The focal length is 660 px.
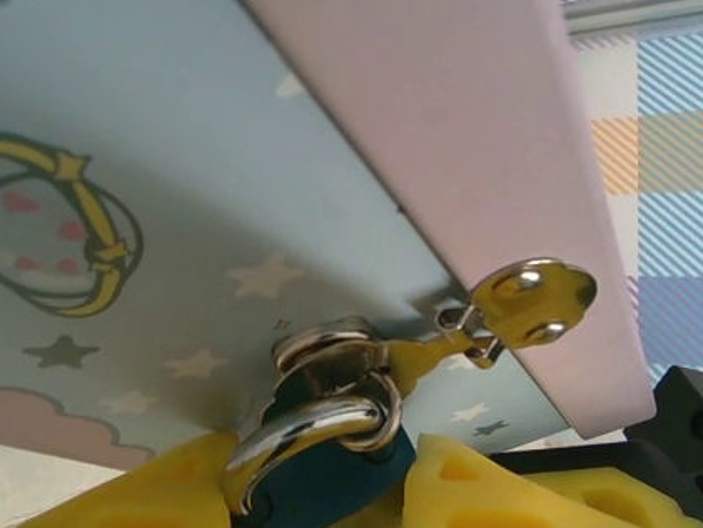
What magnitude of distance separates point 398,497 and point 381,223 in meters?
0.031

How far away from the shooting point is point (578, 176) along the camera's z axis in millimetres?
71

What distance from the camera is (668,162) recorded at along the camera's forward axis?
27.55 inches

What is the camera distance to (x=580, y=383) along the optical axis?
0.117 metres

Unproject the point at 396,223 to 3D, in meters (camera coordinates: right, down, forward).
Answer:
(0.005, -0.004, 0.070)

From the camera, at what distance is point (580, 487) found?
12.9 centimetres

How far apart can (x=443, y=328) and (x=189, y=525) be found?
39 mm

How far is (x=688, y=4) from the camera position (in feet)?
2.271

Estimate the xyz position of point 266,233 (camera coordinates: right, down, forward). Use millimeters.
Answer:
(-9, -3, 68)

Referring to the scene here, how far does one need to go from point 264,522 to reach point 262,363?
0.020 metres

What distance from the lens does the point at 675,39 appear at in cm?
72.0

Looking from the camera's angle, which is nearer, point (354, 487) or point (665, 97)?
point (354, 487)

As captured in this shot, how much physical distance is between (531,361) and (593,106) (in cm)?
71.5

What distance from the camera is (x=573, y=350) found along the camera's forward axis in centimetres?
10.3

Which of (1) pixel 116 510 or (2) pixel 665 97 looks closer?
(1) pixel 116 510

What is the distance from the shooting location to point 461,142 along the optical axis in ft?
0.207

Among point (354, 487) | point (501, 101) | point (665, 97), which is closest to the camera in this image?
point (501, 101)

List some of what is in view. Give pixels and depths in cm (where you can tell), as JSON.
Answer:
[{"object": "light-blue cartoon tin", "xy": [126, 79]}, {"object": "padlock", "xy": [319, 493], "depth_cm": 8.0}]
